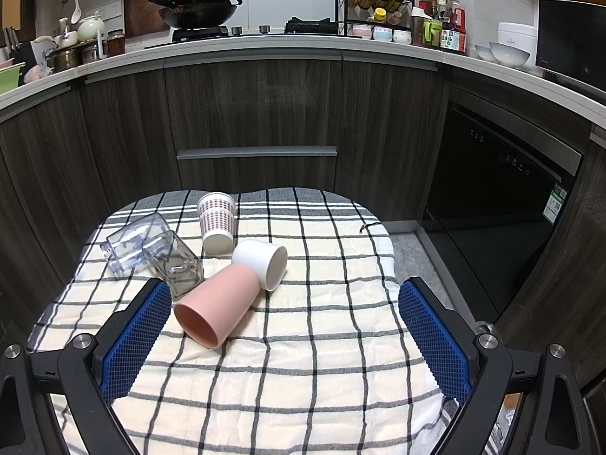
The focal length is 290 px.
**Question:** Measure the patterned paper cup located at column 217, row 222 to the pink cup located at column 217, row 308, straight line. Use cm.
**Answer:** about 18.5cm

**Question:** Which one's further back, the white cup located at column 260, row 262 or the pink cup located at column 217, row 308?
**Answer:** the white cup

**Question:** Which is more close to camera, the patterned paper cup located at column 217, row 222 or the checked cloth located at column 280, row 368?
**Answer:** the checked cloth

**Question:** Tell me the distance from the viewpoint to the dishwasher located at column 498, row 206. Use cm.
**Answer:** about 63.9cm

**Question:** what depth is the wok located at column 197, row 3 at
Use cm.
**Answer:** about 84.1cm

